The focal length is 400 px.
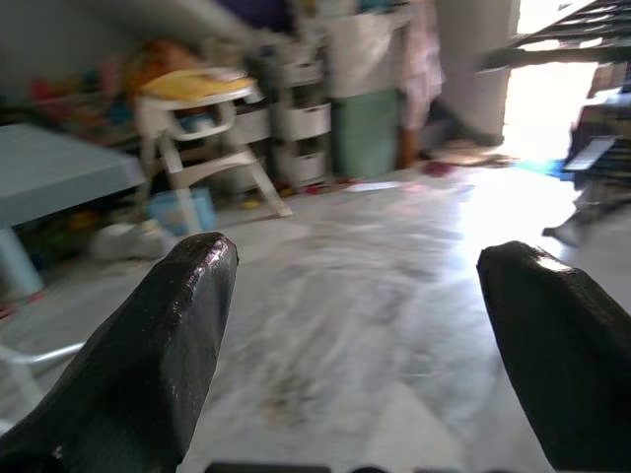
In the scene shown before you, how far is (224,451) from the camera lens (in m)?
0.948

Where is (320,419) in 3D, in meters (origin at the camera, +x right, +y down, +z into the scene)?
(0.016, 0.461, 1.002)

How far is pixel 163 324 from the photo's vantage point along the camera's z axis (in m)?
0.064

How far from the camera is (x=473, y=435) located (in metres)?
0.937

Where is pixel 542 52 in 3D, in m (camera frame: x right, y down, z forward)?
(0.278, -0.220, 0.489)

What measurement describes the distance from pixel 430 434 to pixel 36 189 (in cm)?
93.3

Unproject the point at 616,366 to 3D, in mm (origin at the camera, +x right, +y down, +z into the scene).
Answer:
(46, 20, 61)

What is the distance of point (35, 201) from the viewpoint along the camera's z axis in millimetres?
583

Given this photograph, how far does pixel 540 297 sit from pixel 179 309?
0.217ft

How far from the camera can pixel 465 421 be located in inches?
38.15

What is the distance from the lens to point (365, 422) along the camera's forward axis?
984 mm

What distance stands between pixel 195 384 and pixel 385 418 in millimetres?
1026

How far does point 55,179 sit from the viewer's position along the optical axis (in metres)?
0.609

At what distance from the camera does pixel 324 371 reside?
3.729ft

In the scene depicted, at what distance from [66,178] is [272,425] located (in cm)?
73.0

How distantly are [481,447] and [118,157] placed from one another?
0.966 meters

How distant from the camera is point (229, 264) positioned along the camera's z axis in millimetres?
98
